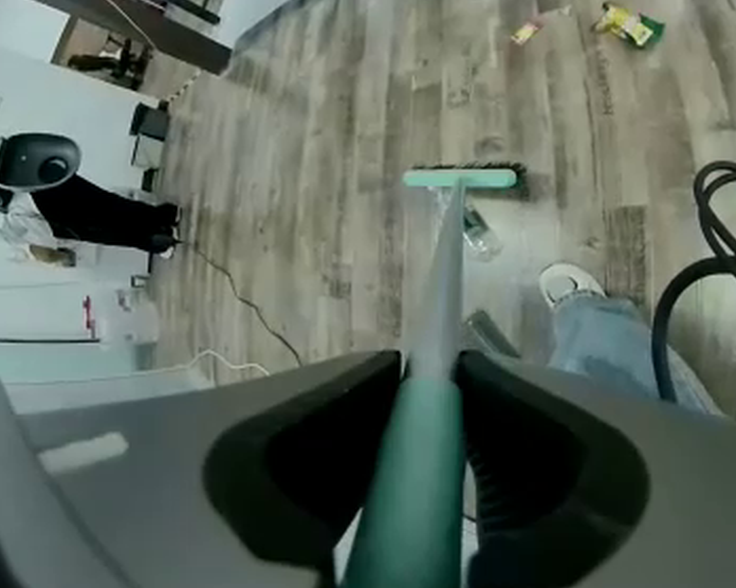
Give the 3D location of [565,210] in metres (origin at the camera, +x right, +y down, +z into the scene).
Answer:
(0.445, -0.172, 0.620)

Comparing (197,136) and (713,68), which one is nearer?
(713,68)

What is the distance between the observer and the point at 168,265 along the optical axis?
231.2 cm

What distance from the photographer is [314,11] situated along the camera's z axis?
1163 mm

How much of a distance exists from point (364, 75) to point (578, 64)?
29.04 inches

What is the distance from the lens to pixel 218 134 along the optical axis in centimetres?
174.7

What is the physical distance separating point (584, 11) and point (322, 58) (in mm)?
1037

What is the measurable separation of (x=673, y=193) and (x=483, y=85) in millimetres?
561

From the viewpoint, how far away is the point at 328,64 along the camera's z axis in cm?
109.5

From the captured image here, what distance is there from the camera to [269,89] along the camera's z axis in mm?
1383

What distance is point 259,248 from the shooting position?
1.431m

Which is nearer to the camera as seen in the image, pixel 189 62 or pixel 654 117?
pixel 654 117

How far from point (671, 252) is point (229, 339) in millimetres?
1793

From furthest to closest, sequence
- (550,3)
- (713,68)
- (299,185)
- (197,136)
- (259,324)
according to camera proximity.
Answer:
(197,136) → (259,324) → (299,185) → (550,3) → (713,68)

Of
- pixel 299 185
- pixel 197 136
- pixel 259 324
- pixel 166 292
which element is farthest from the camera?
pixel 166 292

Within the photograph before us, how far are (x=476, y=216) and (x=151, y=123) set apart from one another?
3.103 metres

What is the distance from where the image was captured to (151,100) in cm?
247.0

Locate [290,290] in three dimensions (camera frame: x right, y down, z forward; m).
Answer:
(-0.301, -0.007, 1.291)

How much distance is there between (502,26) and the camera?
0.632m

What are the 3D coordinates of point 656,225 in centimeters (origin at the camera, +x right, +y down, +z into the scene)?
(59.6, -10.8, 49.6)

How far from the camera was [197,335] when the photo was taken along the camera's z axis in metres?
1.954

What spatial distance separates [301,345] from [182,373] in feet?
3.963

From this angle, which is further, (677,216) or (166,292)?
(166,292)
